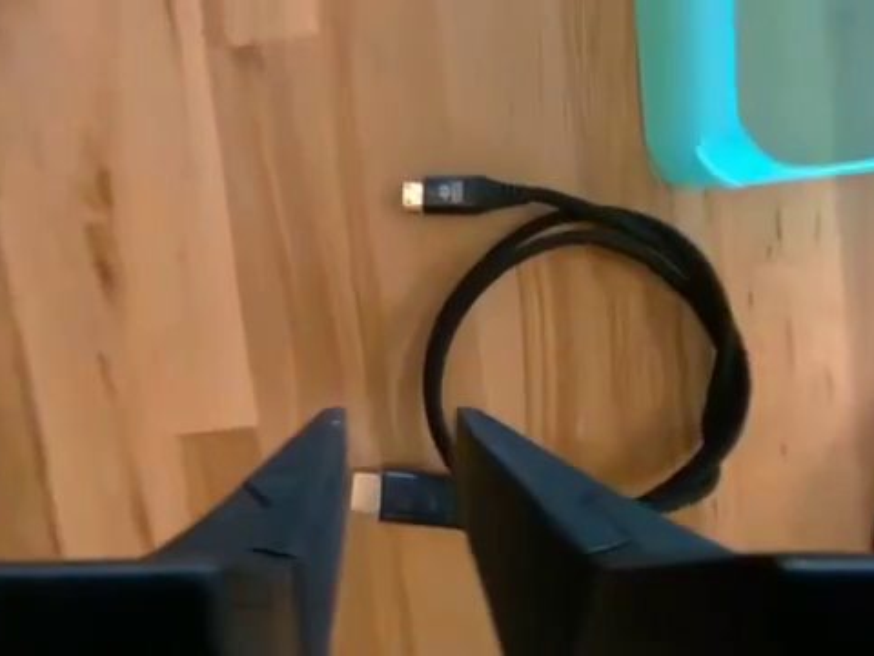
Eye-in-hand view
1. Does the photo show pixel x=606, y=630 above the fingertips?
no
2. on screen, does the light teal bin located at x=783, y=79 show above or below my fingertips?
above
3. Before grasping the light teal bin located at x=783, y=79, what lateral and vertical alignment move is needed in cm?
14.7 cm to the right; 6.6 cm up
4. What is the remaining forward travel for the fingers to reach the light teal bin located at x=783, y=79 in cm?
13.6 cm
